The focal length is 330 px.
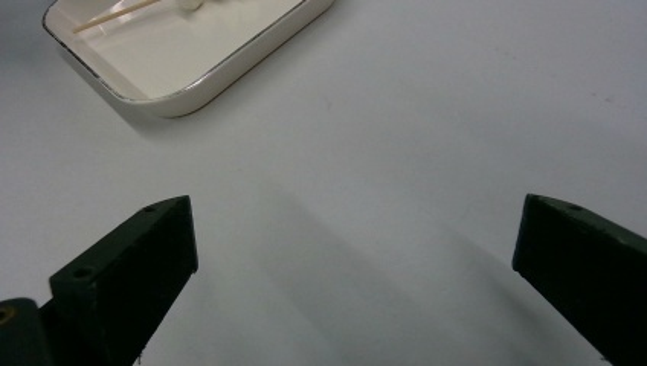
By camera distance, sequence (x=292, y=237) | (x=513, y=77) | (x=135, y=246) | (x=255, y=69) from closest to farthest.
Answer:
1. (x=135, y=246)
2. (x=292, y=237)
3. (x=513, y=77)
4. (x=255, y=69)

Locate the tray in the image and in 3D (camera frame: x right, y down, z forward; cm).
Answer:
(191, 98), at (-6.2, -4.0, 15.6)

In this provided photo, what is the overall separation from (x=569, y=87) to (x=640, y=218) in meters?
0.06

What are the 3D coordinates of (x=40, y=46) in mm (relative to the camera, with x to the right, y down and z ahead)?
(-190, -92, 222)

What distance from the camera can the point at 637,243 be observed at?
2.41 inches

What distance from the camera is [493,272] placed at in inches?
4.25

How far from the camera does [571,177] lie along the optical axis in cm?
12.1

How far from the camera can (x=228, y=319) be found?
112 millimetres

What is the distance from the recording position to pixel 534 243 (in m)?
0.08

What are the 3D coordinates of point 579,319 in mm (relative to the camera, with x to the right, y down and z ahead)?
(55, 29, 70)

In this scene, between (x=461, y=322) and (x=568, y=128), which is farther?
(x=568, y=128)

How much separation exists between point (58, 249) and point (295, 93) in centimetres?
12.3

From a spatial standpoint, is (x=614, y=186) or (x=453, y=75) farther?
(x=453, y=75)

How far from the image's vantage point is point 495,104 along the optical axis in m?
0.14

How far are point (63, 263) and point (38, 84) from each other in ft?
0.44

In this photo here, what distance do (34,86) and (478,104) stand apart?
250 millimetres

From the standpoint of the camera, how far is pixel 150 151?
0.518 feet

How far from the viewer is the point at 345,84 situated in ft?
0.53
